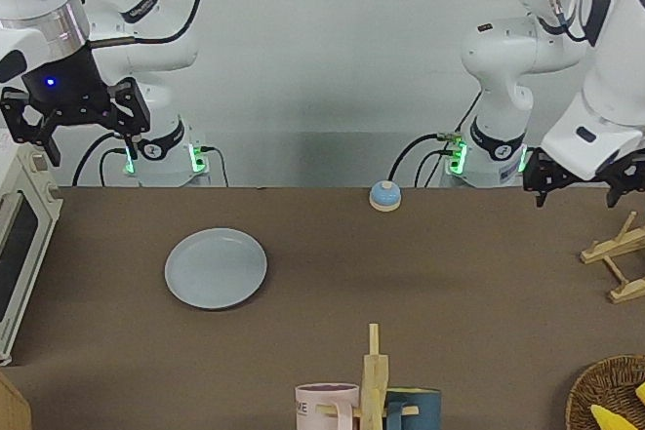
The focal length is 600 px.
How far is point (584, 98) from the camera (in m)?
0.62
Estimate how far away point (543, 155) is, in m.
0.72
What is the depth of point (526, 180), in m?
0.77
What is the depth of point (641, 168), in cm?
71.8
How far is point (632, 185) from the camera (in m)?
0.75
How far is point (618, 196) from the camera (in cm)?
77.0
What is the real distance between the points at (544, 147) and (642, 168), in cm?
16.9
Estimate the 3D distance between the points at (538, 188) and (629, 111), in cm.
19.9
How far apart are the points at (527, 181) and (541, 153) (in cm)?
4.3
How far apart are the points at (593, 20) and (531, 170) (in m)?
0.20
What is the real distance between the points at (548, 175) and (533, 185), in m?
0.03
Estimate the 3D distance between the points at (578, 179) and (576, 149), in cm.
12.3
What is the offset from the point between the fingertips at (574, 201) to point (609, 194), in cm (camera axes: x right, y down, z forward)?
4.1, -0.7, -1.5
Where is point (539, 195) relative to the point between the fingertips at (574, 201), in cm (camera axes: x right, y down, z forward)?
-5.4, -0.5, -1.9
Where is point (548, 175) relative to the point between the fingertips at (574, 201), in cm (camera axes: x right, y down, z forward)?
-4.8, -2.7, -3.9
